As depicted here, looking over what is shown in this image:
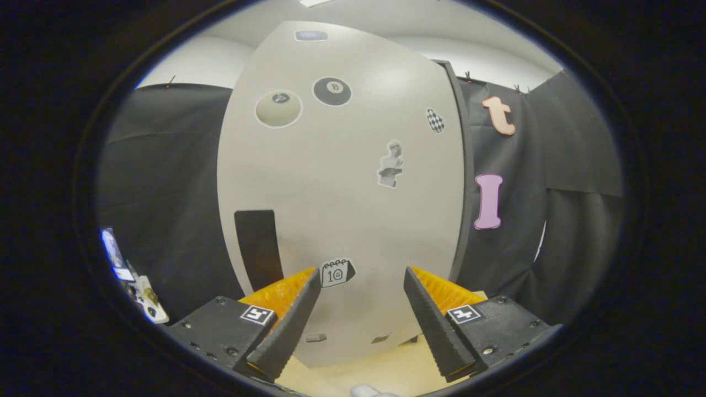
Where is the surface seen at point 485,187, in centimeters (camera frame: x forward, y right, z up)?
(70.1, 60.6, 10.1)

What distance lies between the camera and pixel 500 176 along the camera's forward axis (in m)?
0.674

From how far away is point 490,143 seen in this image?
66.9 cm

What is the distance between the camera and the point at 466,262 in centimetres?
77.2

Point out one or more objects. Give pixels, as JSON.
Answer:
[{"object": "black rectangular handle", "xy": [258, 248]}, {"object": "light floor", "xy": [358, 372]}, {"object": "stand", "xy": [135, 281]}, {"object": "shoe cabinet door", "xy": [342, 182]}]

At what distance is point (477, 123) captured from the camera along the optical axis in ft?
2.202

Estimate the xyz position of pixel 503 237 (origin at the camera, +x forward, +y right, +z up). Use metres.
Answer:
(0.705, 0.763, -0.193)

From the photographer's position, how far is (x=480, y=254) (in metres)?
0.750

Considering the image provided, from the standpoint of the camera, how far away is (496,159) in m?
0.671

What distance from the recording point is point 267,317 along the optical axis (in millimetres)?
65

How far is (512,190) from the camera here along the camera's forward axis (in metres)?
0.665
